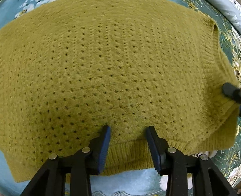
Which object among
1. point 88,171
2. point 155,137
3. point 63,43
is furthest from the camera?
point 63,43

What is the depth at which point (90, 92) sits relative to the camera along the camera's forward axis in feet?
0.373

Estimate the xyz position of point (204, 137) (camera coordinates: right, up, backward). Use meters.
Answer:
(0.123, -0.058, -0.126)

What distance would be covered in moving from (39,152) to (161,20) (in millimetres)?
245

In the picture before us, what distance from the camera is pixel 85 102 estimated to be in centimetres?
11.2

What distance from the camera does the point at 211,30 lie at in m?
0.171

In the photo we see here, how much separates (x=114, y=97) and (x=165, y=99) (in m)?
0.060

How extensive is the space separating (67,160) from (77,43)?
122 millimetres

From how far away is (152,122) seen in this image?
0.120m

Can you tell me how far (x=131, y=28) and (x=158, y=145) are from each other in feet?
0.460

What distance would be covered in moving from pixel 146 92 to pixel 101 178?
4.60 inches

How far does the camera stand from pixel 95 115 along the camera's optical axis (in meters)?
0.112

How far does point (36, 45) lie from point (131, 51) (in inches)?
5.06

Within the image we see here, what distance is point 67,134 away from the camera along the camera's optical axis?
4.11 inches

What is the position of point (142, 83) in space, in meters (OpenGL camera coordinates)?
(0.024, 0.016, -0.123)

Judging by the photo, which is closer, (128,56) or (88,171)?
(88,171)

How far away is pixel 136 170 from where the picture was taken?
120mm

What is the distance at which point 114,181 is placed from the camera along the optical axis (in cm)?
11.4

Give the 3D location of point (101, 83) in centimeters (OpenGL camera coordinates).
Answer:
(-1.9, 1.6, -11.6)

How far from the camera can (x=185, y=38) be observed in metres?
0.144

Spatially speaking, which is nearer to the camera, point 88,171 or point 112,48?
point 88,171

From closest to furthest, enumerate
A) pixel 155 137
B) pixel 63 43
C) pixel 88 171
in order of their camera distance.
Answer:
pixel 88 171
pixel 155 137
pixel 63 43

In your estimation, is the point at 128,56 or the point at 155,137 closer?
the point at 155,137
